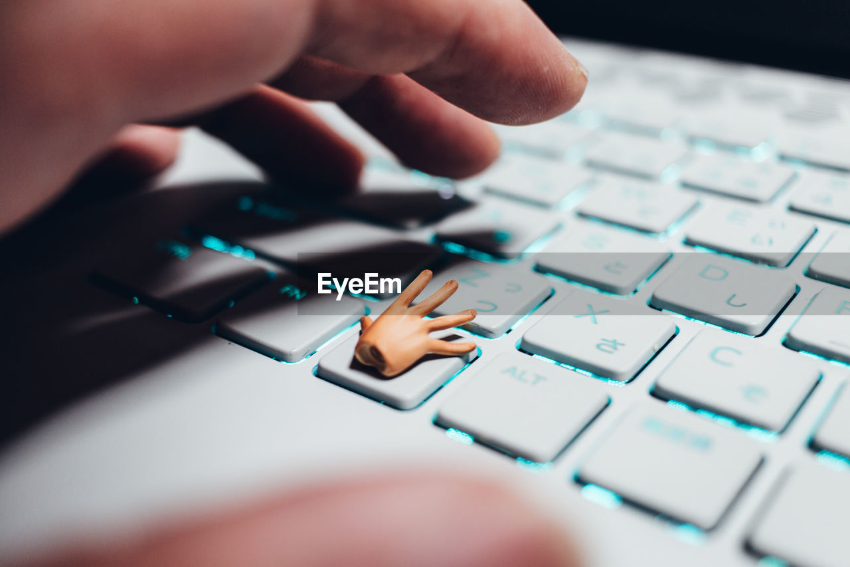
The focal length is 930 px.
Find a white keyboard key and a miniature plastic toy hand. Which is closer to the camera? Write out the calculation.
White keyboard key: at (318, 240), depth: about 13.3 cm
Miniature plastic toy hand: at (410, 330), depth: about 10.6 cm
Depths: 10.6 < 13.3
Closer: miniature plastic toy hand
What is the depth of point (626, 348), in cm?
10.7
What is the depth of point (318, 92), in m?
0.138
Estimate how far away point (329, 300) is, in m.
0.119
